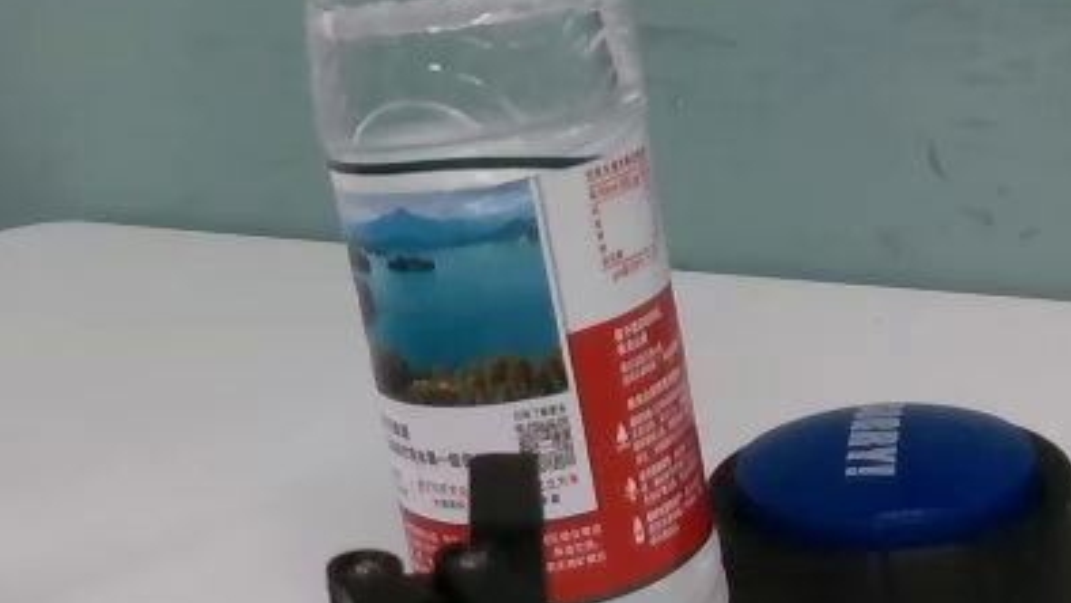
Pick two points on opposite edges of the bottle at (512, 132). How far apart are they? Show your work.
True span ≈ 6.0 cm
Endpoints: (329, 162), (643, 112)
Span in the image = sqrt((643 - 329)^2 + (162 - 112)^2) = 318 px
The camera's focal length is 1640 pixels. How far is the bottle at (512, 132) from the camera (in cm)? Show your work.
Distance from the camera = focal length * true span / span in the image = 1640 * 6.0 / 318 = 30.9 cm
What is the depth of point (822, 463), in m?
0.36
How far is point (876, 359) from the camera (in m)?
0.53
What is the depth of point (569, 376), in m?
0.30
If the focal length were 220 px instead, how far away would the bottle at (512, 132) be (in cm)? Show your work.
Distance from the camera = focal length * true span / span in the image = 220 * 6.0 / 318 = 4.2 cm
